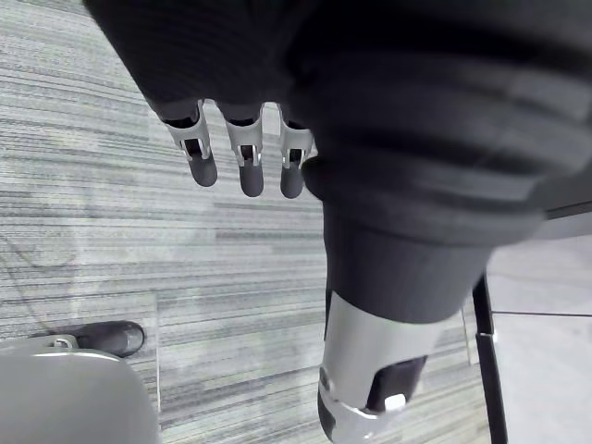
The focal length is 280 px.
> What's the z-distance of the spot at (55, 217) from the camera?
0.527 metres
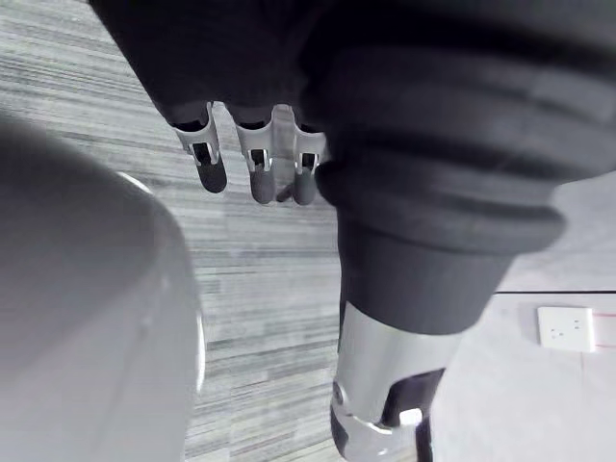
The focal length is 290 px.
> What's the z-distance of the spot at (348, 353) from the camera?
0.079 metres
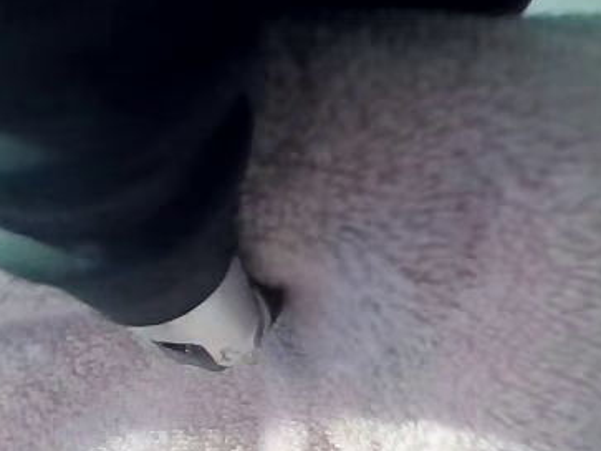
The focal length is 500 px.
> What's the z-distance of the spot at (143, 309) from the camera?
0.068 metres
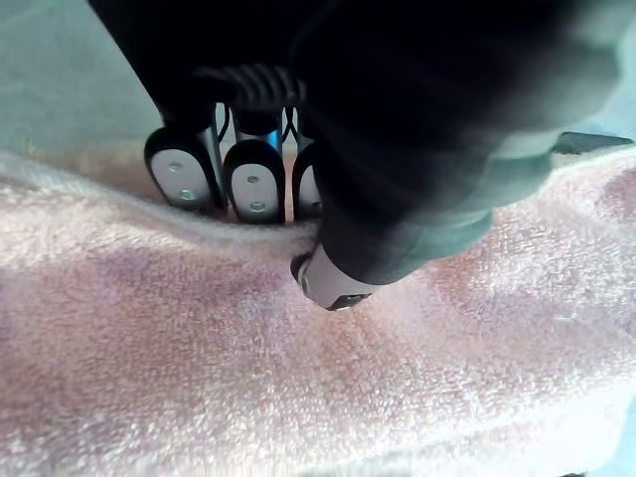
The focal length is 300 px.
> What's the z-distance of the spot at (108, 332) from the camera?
0.121 metres
